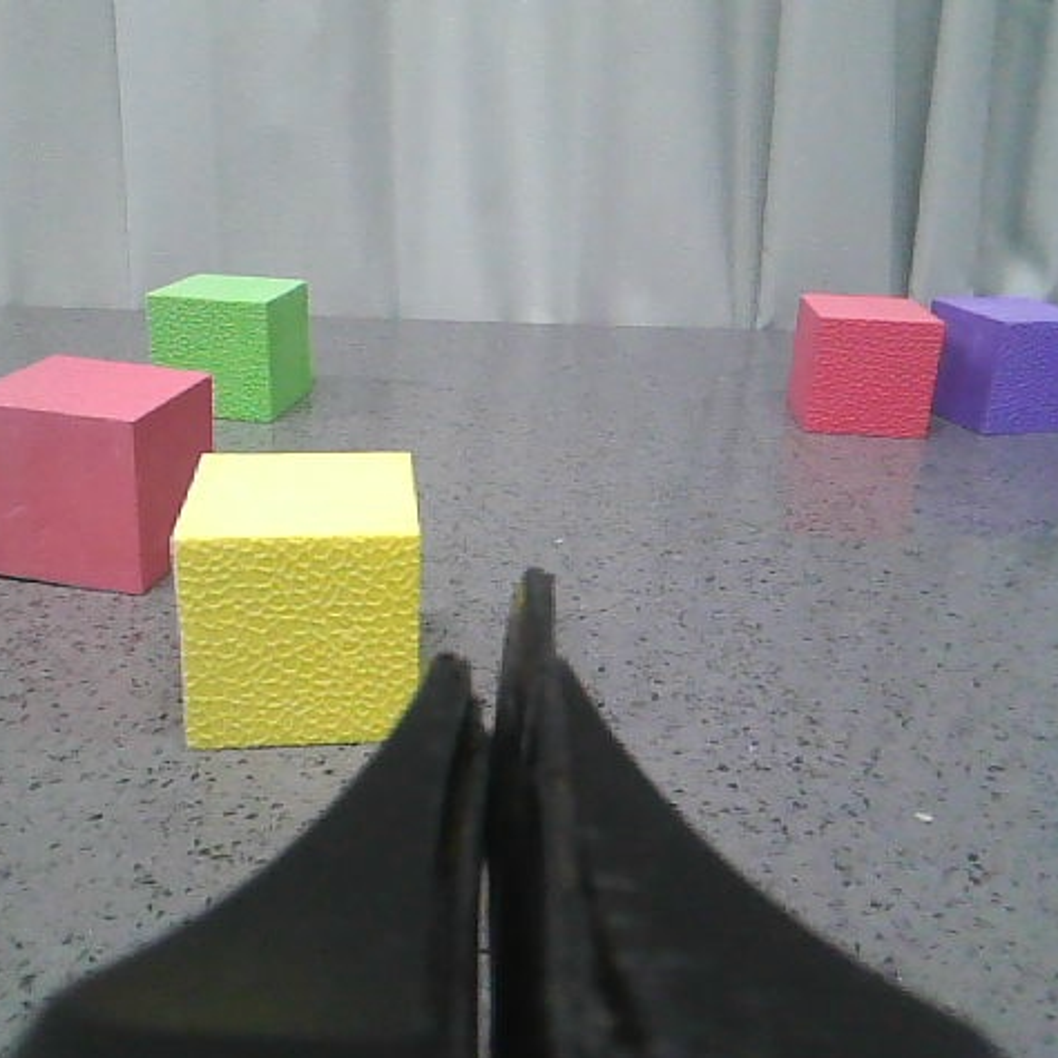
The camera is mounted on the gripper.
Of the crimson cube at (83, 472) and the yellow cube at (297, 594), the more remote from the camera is the crimson cube.
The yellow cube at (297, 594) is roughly 59 mm across.
